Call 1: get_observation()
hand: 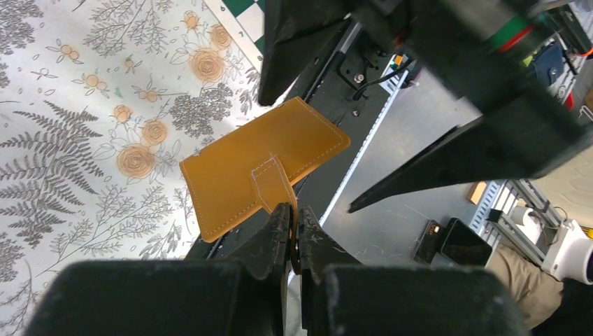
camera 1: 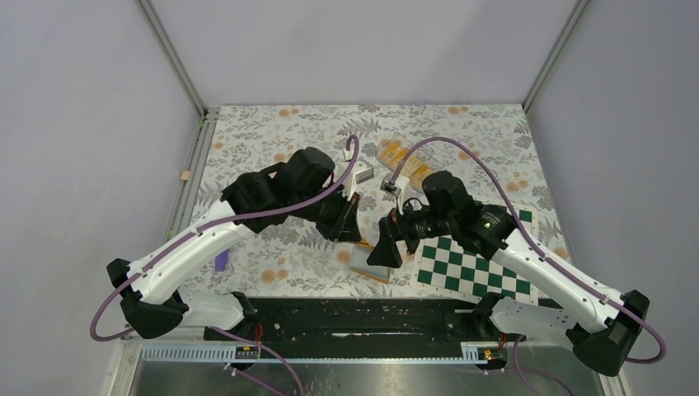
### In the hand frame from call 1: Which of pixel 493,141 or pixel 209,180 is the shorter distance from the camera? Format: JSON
{"value": "pixel 493,141"}

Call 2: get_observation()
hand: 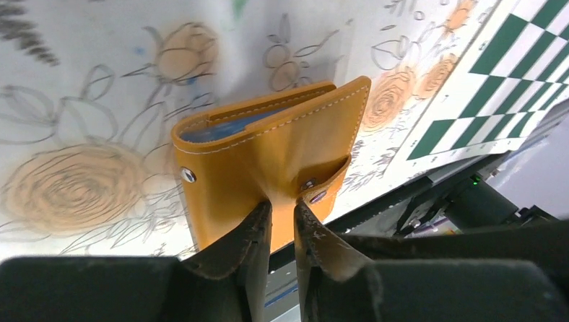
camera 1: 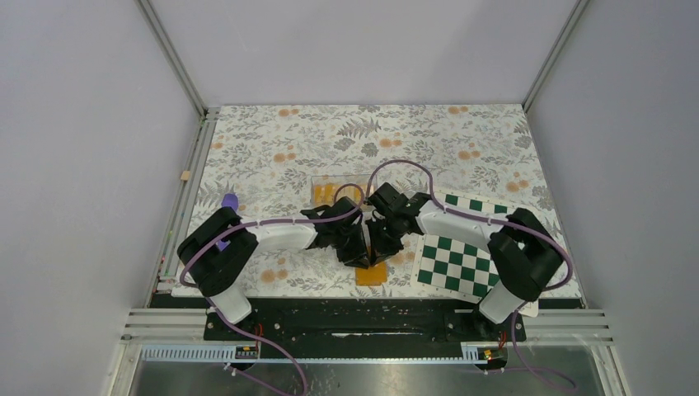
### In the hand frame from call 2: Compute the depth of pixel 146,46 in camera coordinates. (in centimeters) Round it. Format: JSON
{"value_cm": 8}

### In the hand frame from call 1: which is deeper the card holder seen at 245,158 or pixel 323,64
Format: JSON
{"value": "pixel 323,64"}

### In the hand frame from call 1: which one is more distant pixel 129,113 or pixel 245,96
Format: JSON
{"value": "pixel 245,96"}

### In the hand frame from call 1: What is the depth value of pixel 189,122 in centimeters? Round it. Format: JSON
{"value_cm": 38}

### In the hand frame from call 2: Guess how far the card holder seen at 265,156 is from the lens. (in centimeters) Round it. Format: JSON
{"value_cm": 11}

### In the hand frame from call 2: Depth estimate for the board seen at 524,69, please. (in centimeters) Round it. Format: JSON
{"value_cm": 25}

